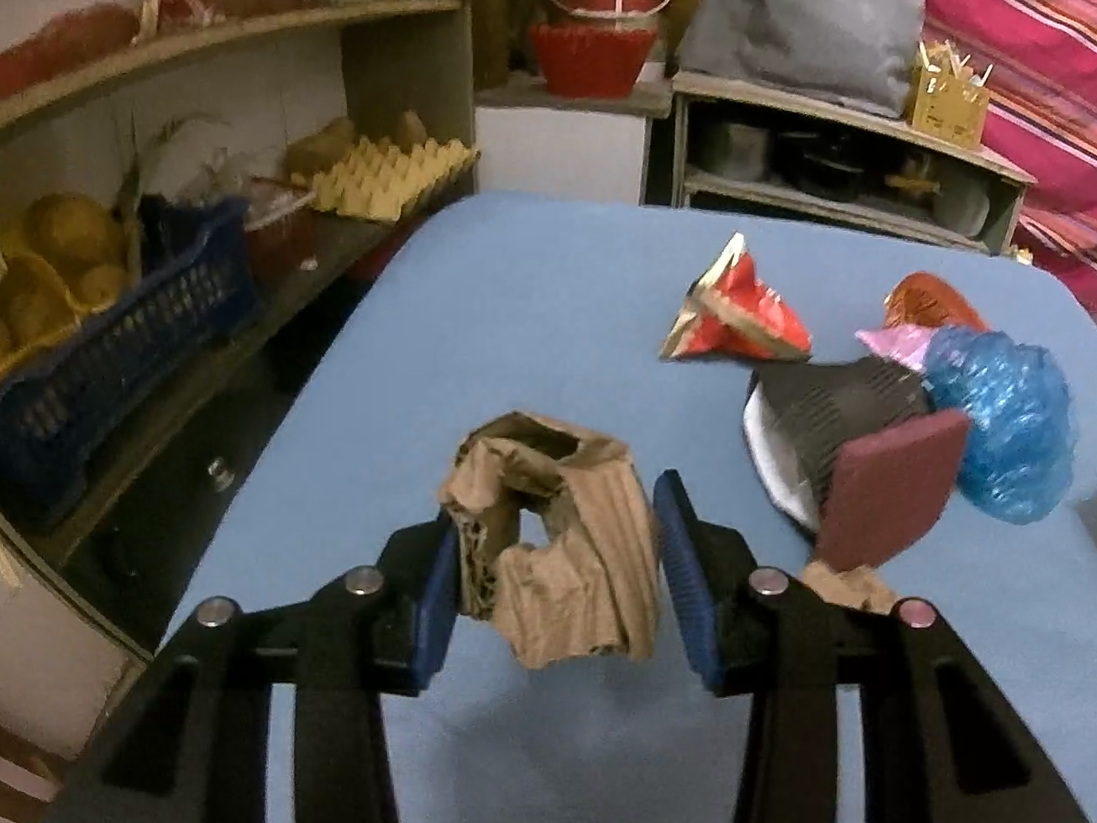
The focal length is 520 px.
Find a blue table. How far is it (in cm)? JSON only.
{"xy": [477, 317], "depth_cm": 33.1}
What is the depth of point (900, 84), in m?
0.737
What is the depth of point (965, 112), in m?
0.677
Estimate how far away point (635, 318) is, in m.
0.328
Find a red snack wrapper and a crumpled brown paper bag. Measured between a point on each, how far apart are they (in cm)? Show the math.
Red snack wrapper: pixel (735, 317), depth ≈ 27.0 cm
Crumpled brown paper bag: pixel (563, 545), depth ≈ 9.3 cm
Gap across the image ≈ 10.8 cm
Depth gap = 27.0 - 9.3 = 17.7 cm
Distance = √(gap across the image² + depth gap²) = √(10.8² + 17.7²) = 20.7 cm
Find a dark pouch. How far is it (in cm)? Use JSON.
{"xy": [837, 417], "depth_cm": 19.2}
